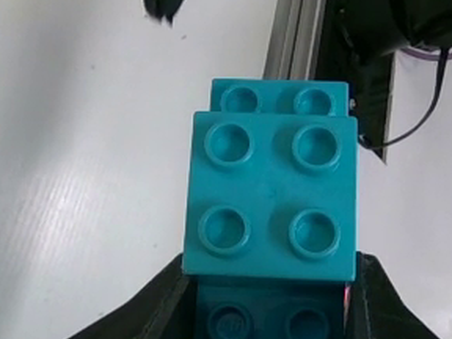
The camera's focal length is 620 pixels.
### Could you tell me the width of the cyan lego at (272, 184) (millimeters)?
31 mm

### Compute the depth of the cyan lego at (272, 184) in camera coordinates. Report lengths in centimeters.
11.6 cm

